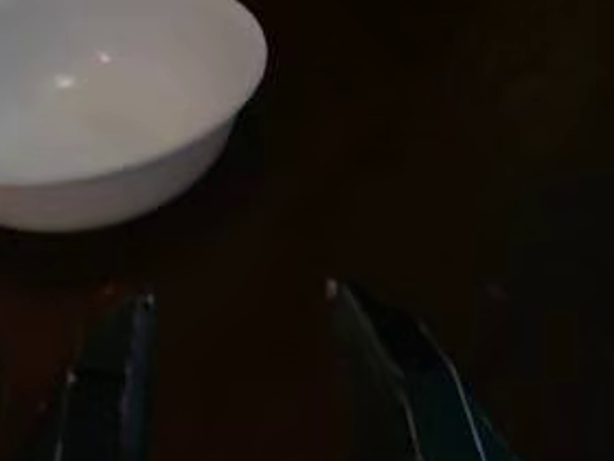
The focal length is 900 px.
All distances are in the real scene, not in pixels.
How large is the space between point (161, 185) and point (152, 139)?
4.3 cm

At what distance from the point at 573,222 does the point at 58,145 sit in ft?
0.607

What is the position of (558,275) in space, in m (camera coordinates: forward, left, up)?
(0.293, -0.076, -0.014)

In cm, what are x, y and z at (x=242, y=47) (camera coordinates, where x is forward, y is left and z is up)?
(32.5, 2.4, 6.7)

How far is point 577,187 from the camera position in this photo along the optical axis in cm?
32.4

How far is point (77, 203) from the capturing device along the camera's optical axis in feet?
0.928

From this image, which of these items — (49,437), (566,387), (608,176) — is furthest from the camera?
(608,176)

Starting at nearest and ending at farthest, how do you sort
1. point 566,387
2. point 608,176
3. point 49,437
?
1. point 49,437
2. point 566,387
3. point 608,176

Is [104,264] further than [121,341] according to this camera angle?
Yes

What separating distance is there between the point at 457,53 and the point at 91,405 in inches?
13.17

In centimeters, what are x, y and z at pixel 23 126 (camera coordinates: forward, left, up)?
(33.9, 11.1, 4.1)

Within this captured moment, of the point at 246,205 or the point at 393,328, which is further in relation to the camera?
the point at 246,205

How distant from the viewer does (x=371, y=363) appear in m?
0.089

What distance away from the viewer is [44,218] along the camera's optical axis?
0.941 feet

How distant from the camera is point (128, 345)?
8.6cm

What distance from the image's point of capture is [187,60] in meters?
0.346

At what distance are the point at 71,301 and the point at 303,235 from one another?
79 millimetres

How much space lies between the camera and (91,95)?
1.159 ft

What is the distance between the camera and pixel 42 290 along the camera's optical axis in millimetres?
277

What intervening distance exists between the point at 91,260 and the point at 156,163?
0.039 m

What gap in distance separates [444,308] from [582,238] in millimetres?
58

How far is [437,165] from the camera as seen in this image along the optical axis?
32.9cm
